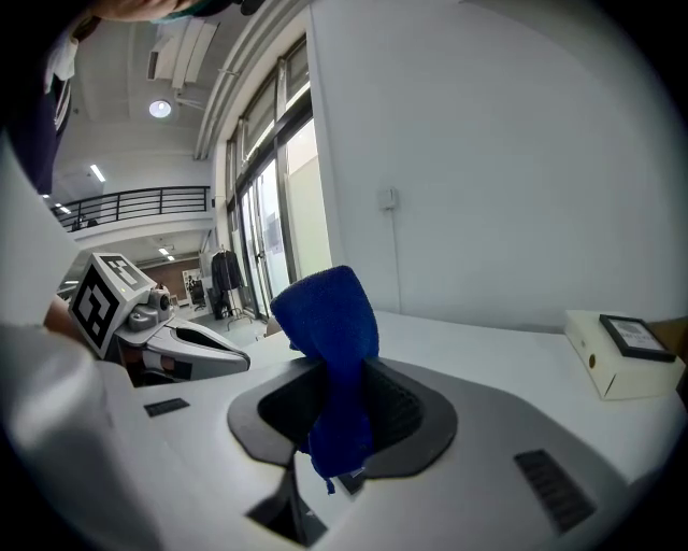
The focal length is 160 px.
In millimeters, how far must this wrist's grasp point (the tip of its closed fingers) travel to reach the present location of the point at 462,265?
566

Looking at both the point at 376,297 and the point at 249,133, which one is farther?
the point at 249,133

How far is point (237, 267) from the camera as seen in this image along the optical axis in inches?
99.95

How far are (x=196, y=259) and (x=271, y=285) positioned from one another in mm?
3138

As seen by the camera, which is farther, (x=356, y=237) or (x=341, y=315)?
(x=356, y=237)

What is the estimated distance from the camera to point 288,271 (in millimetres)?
1653

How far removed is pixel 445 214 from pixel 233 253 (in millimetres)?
3052

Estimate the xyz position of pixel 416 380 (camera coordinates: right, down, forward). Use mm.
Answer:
(34, 50, 66)

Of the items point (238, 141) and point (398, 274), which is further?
point (238, 141)

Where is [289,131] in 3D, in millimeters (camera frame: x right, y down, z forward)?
(-593, -1520, 1350)

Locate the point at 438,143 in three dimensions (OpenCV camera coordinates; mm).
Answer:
(337, -479, 452)

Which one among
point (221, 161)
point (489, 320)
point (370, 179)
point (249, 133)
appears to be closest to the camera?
point (489, 320)

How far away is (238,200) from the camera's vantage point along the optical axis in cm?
247.1

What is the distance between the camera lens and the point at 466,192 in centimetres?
43.9

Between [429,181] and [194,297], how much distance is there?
5020 mm

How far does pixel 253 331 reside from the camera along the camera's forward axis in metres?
2.208

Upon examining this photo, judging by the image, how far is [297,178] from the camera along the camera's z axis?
1.474 metres

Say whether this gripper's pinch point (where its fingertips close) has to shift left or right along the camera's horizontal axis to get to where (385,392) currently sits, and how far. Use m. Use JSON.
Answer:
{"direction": "right", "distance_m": 0.028}

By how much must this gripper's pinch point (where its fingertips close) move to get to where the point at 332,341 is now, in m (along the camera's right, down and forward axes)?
(-0.001, -0.010, -0.007)

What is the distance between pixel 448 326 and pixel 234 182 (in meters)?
3.629

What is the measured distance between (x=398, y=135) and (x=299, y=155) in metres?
1.277

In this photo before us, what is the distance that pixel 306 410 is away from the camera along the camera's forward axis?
0.257 feet

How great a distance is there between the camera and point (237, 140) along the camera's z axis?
245.2cm

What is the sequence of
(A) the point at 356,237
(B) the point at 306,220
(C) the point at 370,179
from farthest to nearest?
(B) the point at 306,220 → (A) the point at 356,237 → (C) the point at 370,179

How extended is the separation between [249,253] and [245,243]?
0.761 feet

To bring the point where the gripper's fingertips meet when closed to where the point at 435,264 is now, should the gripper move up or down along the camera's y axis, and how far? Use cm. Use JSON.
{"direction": "up", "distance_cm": 9.3}

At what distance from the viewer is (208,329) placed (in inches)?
6.56
